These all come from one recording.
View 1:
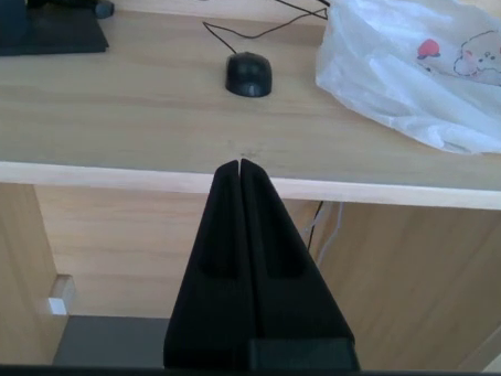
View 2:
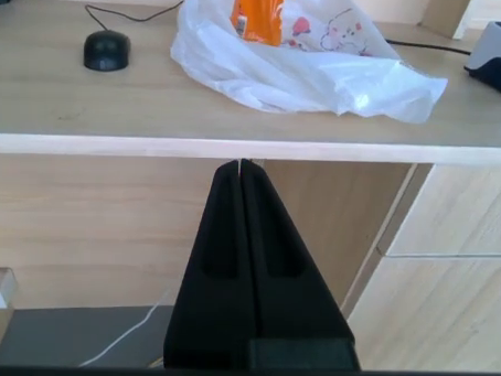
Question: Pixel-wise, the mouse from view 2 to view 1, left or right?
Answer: right

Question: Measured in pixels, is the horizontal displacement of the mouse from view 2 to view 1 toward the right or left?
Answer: right

